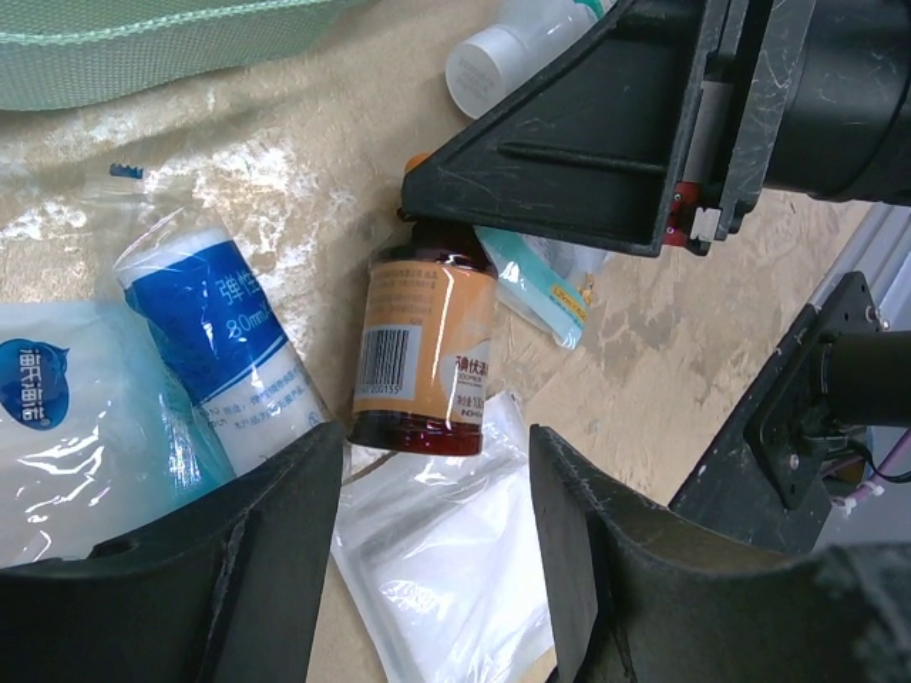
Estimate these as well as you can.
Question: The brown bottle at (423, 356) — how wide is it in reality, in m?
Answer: My estimate is 0.040 m.

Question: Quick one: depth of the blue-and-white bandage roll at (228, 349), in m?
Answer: Somewhere near 0.147 m.

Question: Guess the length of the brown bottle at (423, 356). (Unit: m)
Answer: It's 0.075 m long.

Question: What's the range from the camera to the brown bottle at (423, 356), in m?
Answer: It's 0.167 m away.

